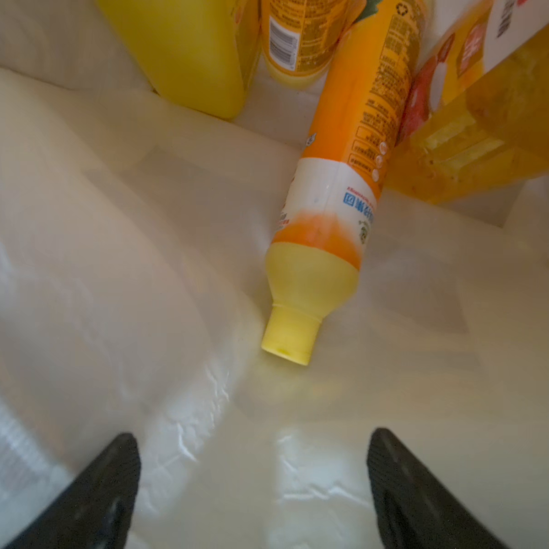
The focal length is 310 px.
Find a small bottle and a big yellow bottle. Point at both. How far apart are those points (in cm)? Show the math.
Small bottle: at (301, 25), depth ~ 17.1 cm
Big yellow bottle: at (316, 248), depth ~ 15.5 cm
Offset in the image plane ~ 11.7 cm
Depth offset = 17.1 - 15.5 = 1.6 cm
Straight-line distance = sqrt(offset in the image plane**2 + depth offset**2) = sqrt(11.7**2 + 1.6**2) = 11.8 cm
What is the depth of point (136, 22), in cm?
15.7
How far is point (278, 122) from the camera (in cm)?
24.0
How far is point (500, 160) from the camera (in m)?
0.15
